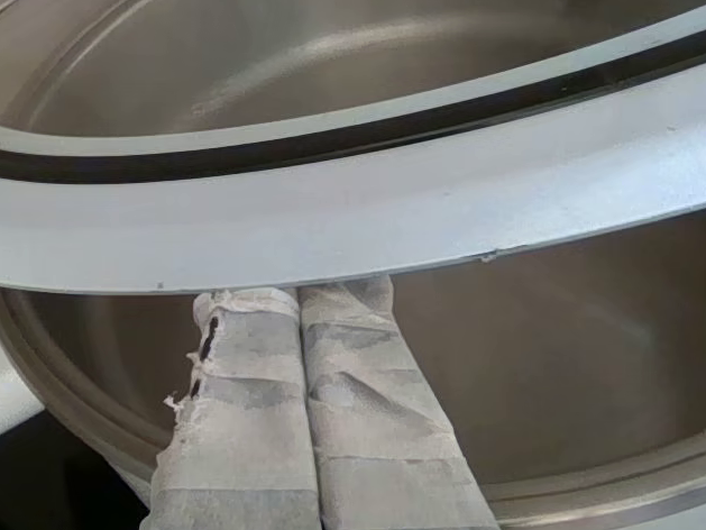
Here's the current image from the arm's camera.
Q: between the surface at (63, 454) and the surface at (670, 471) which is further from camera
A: The surface at (63, 454).
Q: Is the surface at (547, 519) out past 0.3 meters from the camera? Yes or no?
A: No.
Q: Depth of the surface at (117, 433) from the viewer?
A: 0.172 meters.
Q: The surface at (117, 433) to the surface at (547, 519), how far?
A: 0.099 meters.
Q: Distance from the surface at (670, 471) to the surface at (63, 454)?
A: 0.234 meters.
